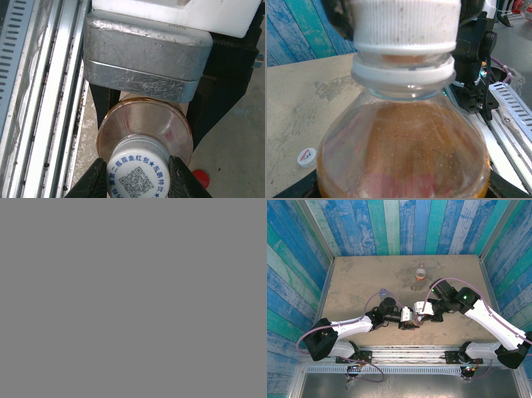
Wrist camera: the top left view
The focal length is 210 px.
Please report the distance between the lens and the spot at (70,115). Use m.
0.331m

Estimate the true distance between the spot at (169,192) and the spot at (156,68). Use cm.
5.4cm

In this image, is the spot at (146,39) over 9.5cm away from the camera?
no

